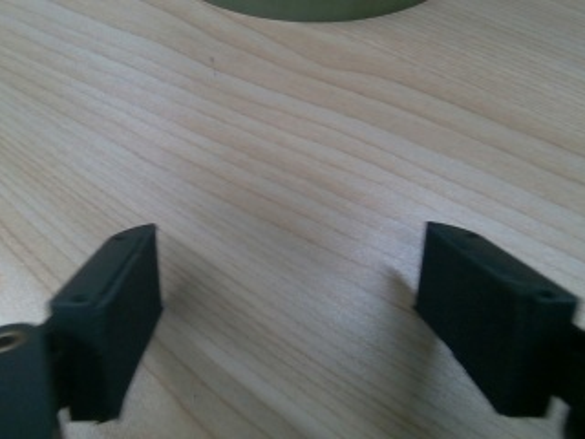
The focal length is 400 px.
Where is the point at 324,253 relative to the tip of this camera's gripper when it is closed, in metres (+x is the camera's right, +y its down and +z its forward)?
(0.011, 0.003, 0.000)

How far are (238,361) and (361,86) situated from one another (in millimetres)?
100

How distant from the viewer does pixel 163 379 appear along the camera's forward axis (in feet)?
0.31

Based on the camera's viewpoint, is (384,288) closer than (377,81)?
Yes

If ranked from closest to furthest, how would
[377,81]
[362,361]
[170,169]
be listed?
[362,361] → [170,169] → [377,81]

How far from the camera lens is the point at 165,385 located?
94 mm

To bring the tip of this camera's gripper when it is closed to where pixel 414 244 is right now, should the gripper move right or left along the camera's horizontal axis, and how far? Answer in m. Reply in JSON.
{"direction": "right", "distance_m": 0.036}

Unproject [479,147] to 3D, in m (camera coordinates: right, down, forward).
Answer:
(0.060, -0.023, 0.134)

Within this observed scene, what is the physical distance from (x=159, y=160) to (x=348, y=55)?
3.12 inches

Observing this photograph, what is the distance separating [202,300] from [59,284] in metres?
0.04

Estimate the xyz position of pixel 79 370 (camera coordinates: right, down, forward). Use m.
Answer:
(-0.033, 0.023, 0.059)

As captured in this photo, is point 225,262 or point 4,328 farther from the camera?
point 225,262

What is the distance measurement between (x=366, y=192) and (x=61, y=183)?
9.4 cm

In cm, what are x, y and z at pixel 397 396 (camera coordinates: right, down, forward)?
(2.5, 4.2, 9.8)

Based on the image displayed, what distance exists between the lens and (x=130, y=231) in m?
0.08

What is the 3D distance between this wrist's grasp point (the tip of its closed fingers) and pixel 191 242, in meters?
0.03

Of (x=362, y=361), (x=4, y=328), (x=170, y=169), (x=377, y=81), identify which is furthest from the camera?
(x=377, y=81)

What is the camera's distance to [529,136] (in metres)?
0.14

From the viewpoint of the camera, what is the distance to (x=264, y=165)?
4.90 inches

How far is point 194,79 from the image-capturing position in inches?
5.46

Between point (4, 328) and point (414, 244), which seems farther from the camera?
point (414, 244)

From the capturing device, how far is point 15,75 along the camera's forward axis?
0.13 metres

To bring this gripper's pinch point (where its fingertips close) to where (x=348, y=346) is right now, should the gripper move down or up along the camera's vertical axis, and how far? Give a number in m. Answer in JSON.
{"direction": "down", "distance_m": 0.026}

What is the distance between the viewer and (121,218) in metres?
0.11

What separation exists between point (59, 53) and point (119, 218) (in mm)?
77

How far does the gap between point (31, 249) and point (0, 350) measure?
0.204 feet

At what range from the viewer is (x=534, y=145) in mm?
136
